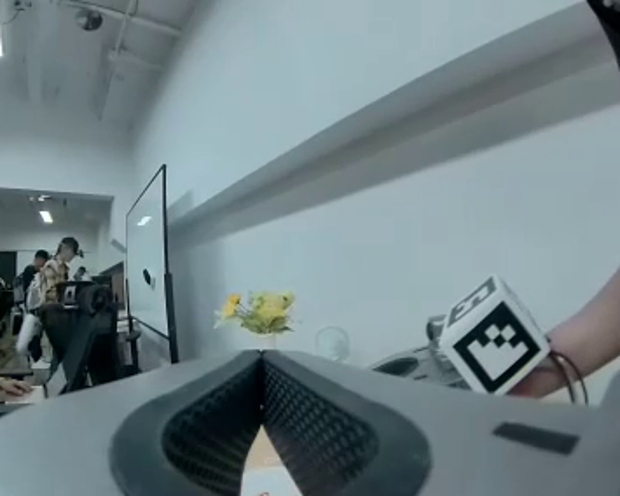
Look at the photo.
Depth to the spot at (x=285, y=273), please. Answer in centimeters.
Roughly 106.4cm
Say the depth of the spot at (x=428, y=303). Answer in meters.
Roughly 0.707m
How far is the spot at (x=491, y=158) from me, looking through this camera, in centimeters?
Roughly 57.8cm
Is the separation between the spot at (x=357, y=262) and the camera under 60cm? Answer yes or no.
No
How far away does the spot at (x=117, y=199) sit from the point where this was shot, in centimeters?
Roughly 244.1cm
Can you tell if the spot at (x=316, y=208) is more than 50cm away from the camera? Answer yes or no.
Yes
